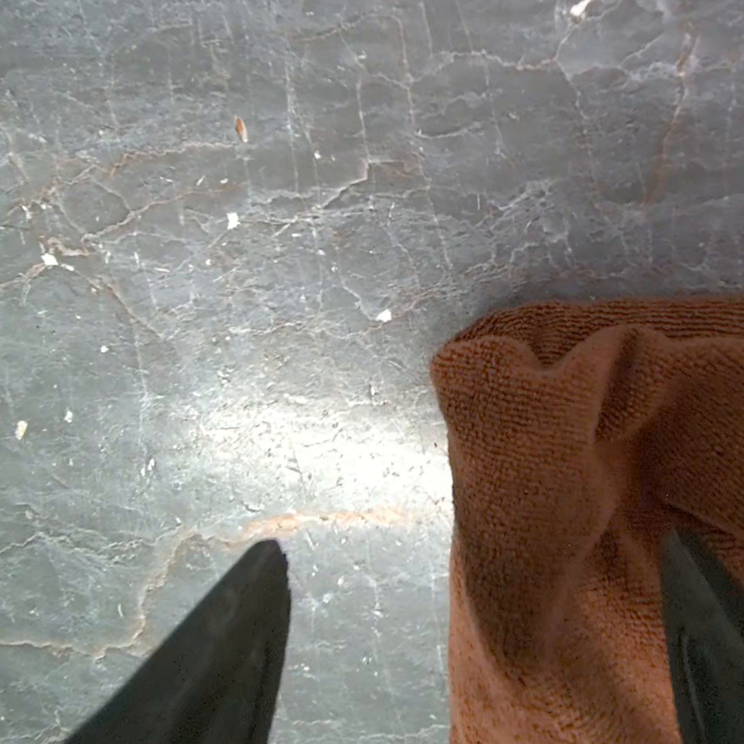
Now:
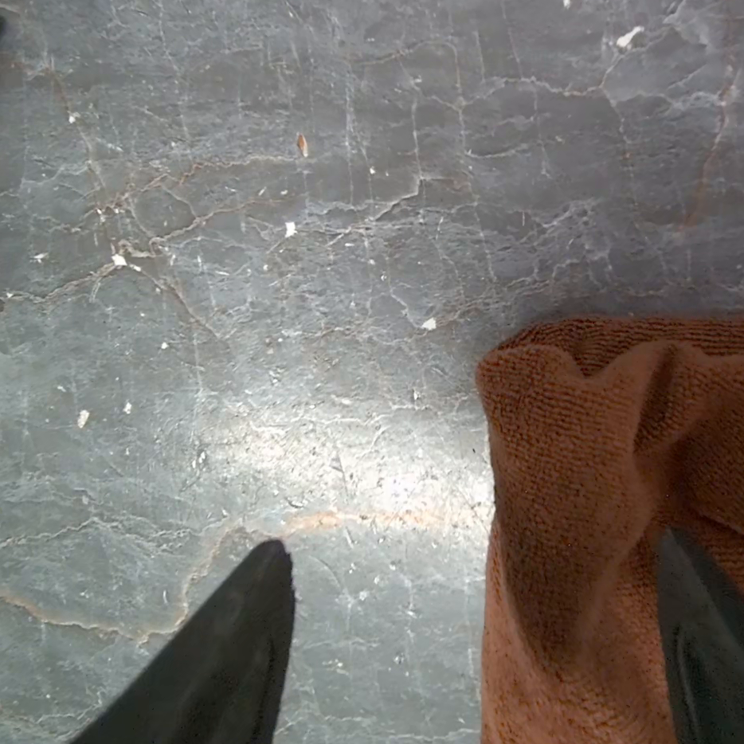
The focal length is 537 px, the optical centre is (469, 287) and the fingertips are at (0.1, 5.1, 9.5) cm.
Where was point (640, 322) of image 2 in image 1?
[600, 306]
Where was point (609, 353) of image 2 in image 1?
[570, 340]
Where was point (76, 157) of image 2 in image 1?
out of view
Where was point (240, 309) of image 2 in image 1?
[184, 307]
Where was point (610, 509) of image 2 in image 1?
[571, 505]
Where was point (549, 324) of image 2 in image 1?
[507, 312]
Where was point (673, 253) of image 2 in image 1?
[634, 233]
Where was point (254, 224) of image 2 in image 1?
[193, 216]
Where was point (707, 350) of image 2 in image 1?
[670, 334]
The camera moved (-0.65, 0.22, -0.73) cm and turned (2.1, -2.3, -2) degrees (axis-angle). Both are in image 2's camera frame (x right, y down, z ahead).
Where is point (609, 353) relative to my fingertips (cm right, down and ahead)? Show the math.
In image 1: (570, 340)
Lens distortion: small
Without the rotation = (570, 340) rotated by (-2.1, 2.3, 2) degrees = (591, 364)
Disparity in x = 591 − 609 = -18 px
Pixels from centre = 591 − 469 = 122 px
Depth = (focal length × move right − pixels from centre × move ahead) / disparity = (537 × (-0.65) − 122 × (-0.73)) / (-18) = (-349.05 − (-89.06)) / (-18) = -259.99 / (-18) = 14.4 cm
Right of the camera = (x − centre x) × depth / focal length = (609 − 469) × 14.4 / 537 = 3.8 cm
Down from the camera = (y − centre y) × depth / focal length = (353 − 287) × 14.4 / 537 = 1.8 cm
Offset = (right, down, depth) − fingertips = (3.8, 1.8, 14.4) − (0.1, 5.1, 9.5) = (3.7, -3.3, 4.9) cm
Between the fingers? no
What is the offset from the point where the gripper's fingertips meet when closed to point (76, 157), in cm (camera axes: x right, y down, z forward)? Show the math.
In image 1: out of view, so can't triangulate
Depth by eye ≈ 18.5 cm
Right of the camera ≈ -13.6 cm
Down from the camera ≈ -4.2 cm
Offset = (right, down, depth) − fingertips = (-13.6, -4.2, 18.5) − (0.1, 5.1, 9.5) = (-13.7, -9.3, 9.0) cm
Between the fingers? no
